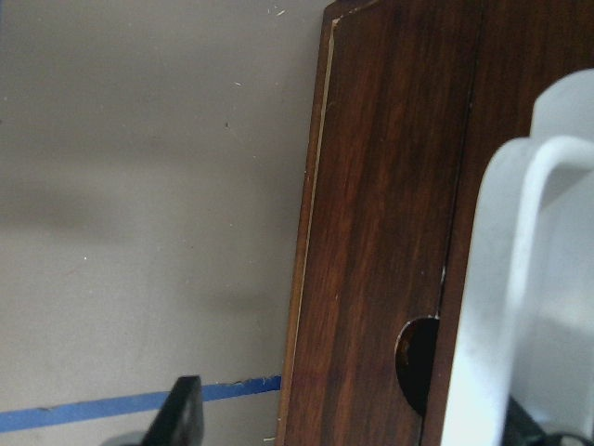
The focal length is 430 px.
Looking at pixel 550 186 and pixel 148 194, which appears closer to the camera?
pixel 550 186

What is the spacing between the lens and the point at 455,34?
17.0 centimetres

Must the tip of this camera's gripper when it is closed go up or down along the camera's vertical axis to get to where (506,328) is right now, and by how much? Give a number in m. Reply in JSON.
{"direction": "up", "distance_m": 0.033}

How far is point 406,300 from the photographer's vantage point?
7.21 inches

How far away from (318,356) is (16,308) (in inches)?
5.88

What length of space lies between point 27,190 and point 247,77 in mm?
122

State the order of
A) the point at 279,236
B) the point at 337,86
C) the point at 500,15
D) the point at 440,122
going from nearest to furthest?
1. the point at 500,15
2. the point at 440,122
3. the point at 337,86
4. the point at 279,236

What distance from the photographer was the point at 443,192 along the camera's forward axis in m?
0.170

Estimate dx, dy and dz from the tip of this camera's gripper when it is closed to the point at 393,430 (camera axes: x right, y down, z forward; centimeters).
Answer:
(2.9, 3.1, 2.5)

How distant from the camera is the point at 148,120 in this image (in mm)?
214

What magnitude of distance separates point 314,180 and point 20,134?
5.74 inches

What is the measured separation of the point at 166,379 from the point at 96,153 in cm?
12.5

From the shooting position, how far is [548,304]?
123 millimetres

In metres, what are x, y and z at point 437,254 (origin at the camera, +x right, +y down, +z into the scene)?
(0.054, 0.013, 0.171)

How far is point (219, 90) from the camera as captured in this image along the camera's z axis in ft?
0.755

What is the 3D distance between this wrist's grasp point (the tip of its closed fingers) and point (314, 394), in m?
0.086

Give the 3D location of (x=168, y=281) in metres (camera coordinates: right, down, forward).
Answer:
(-0.072, 0.032, 0.229)

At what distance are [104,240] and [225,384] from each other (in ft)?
0.363

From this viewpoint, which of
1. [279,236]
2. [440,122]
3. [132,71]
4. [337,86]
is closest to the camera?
[440,122]

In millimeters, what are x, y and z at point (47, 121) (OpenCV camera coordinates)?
(-115, -45, 193)

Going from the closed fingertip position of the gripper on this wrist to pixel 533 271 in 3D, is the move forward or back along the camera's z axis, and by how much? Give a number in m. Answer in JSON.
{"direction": "back", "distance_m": 0.034}

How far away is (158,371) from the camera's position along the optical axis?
233mm

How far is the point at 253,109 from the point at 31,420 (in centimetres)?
19.3

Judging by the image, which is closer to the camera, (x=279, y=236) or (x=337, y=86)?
(x=337, y=86)

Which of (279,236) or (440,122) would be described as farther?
(279,236)

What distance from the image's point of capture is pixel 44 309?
20.2 cm

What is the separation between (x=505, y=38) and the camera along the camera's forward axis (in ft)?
0.495
